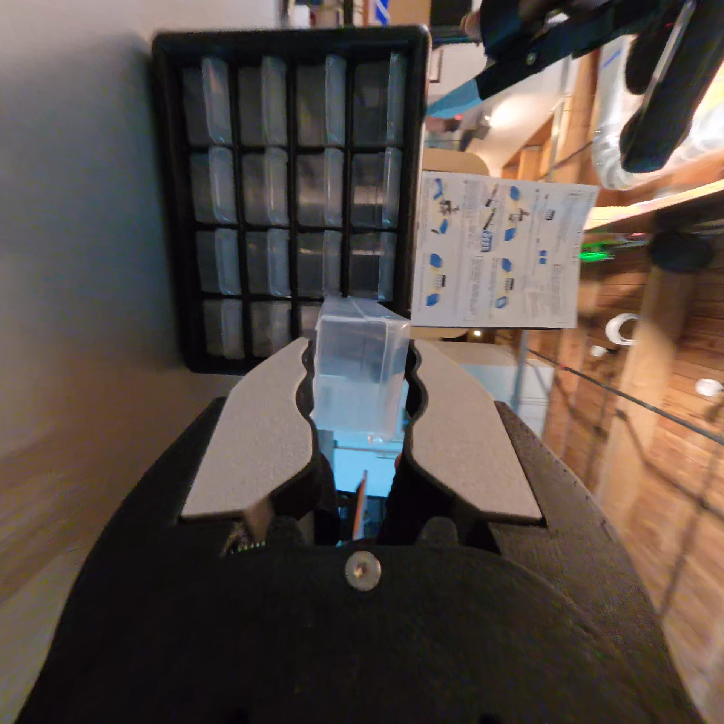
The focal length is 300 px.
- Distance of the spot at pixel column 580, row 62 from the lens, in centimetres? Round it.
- Close to 376 cm.
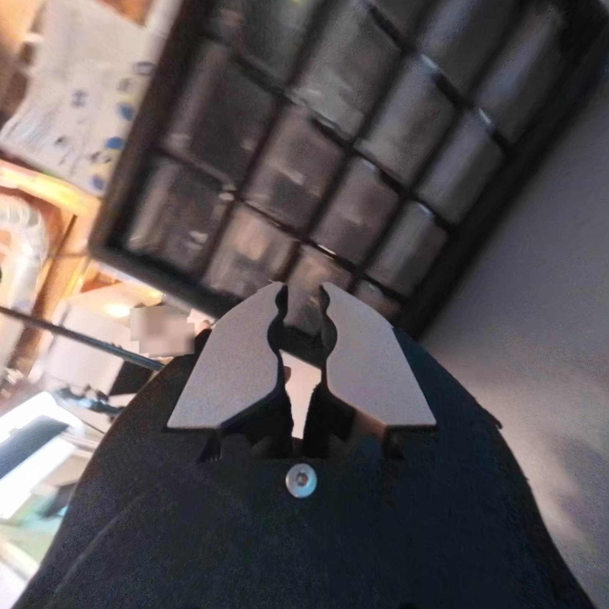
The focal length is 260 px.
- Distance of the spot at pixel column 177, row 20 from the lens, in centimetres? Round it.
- Close to 11 cm.
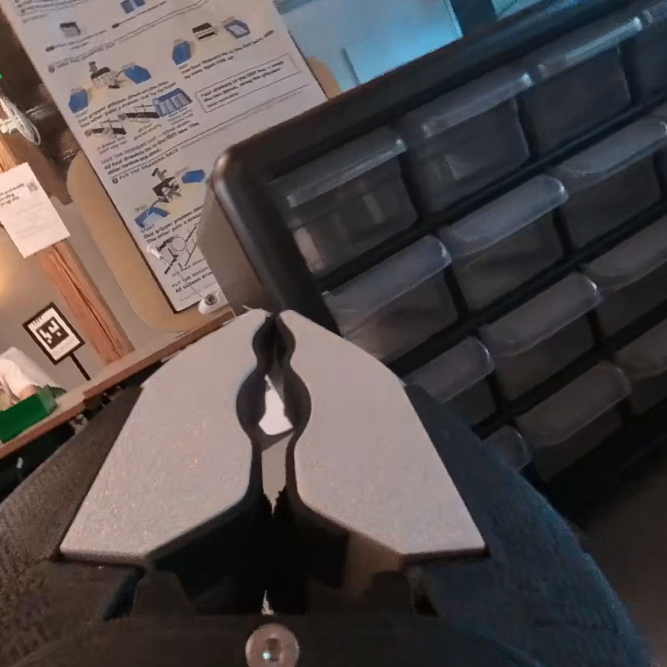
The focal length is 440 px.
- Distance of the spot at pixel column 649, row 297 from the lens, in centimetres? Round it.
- Close to 24 cm.
